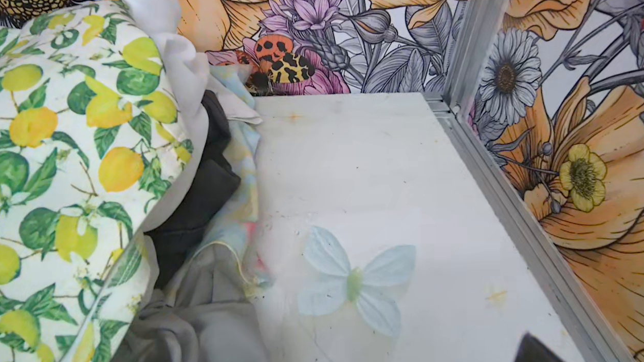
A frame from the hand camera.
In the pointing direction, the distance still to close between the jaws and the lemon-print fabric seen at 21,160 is 10.1cm.
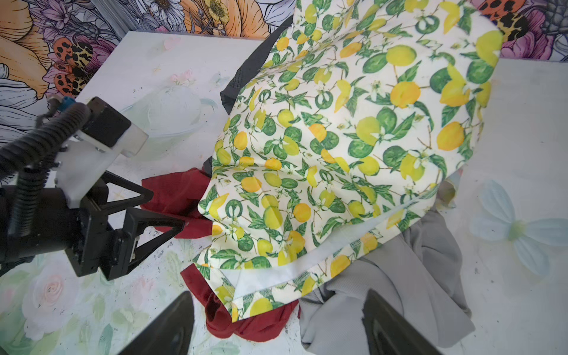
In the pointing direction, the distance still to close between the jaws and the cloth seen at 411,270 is 7.8cm.
